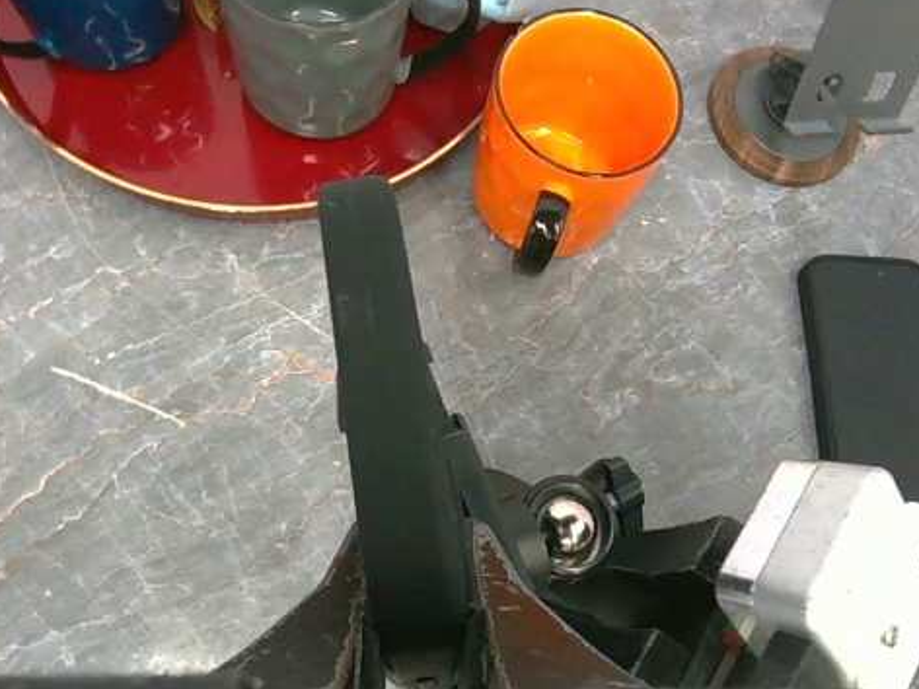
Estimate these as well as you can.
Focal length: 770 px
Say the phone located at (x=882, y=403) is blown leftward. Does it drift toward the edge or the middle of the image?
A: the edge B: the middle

B

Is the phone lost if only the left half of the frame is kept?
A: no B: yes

B

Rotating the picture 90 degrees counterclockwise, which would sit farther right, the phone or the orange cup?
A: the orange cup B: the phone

B

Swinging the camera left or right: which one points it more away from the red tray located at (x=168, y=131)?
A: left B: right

B

